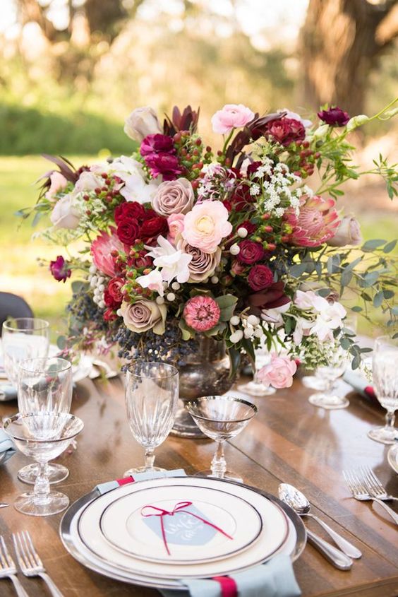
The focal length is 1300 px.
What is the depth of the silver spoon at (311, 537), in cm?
158.2
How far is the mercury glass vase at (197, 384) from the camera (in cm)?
193.5
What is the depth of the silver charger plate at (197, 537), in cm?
155.9
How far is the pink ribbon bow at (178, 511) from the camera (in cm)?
160.7
